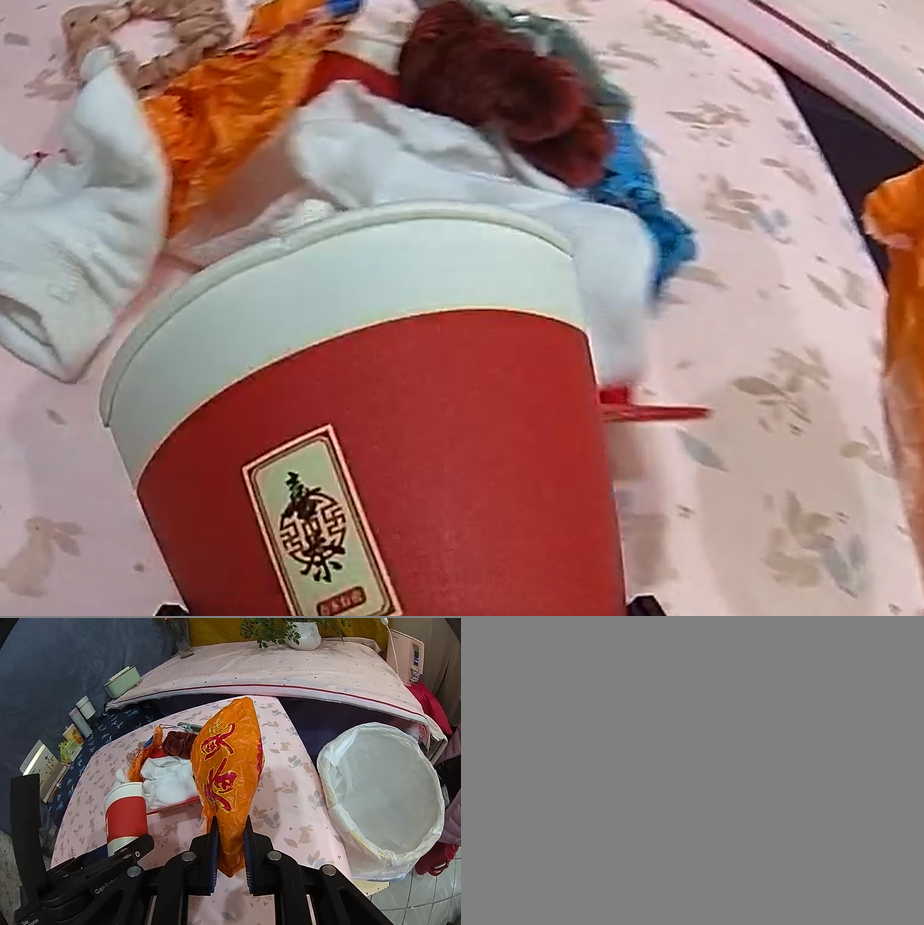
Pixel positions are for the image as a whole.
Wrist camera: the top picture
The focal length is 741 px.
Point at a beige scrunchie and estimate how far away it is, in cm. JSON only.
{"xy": [161, 21], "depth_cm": 28.5}
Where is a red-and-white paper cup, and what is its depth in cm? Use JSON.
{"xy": [389, 513], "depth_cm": 9.5}
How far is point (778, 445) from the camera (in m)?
0.235
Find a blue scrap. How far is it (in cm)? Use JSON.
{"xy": [641, 189], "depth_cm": 25.6}
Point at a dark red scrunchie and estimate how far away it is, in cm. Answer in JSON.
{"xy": [497, 80], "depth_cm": 20.7}
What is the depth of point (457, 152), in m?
0.209
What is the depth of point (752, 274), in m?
0.274
